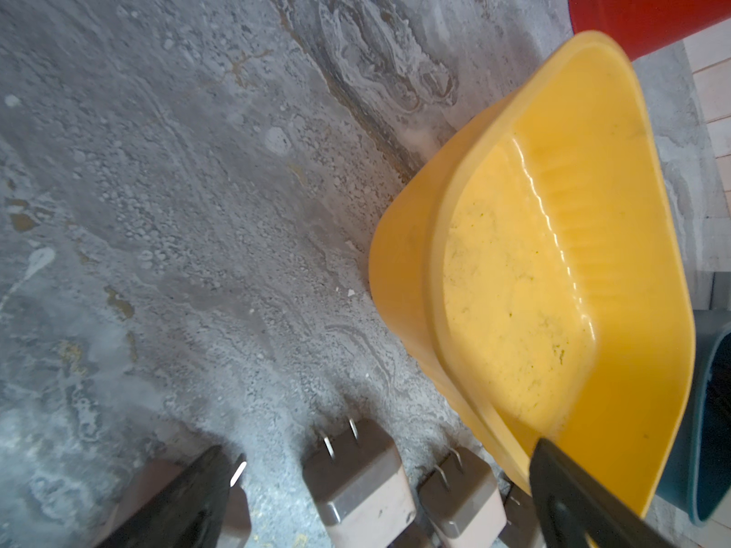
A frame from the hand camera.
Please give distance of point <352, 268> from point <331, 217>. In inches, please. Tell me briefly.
Best guess: 1.0 inches.
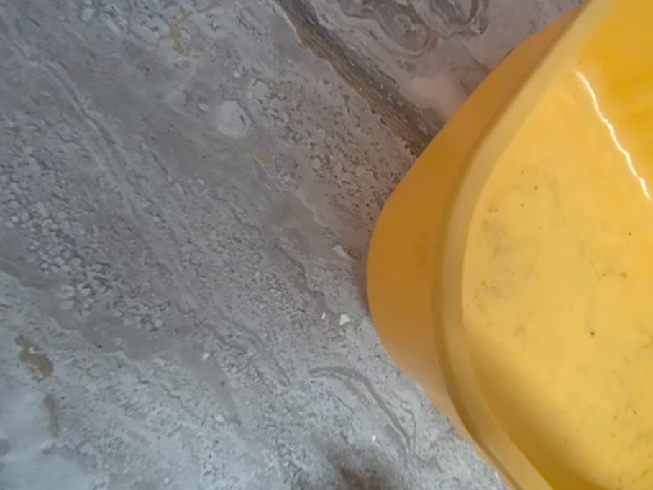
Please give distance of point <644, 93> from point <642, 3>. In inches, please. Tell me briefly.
Best guess: 1.7 inches.
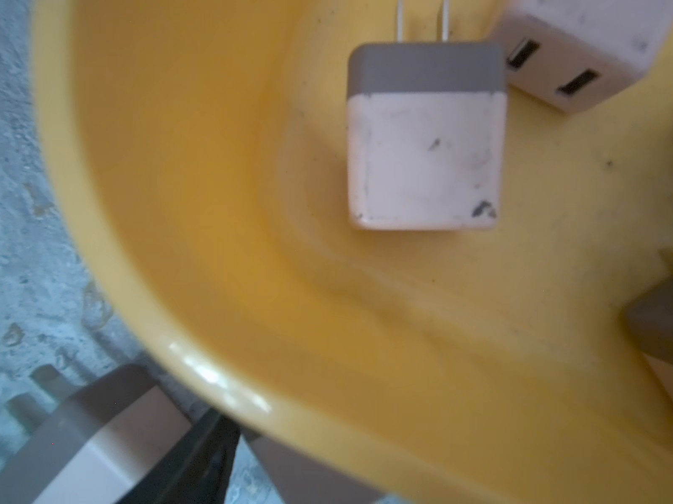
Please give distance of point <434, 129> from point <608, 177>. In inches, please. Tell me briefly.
Best guess: 2.8 inches.
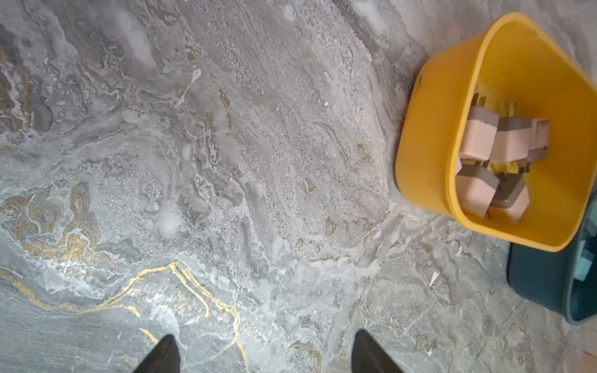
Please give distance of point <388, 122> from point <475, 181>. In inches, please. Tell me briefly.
Best guess: 4.0 inches.
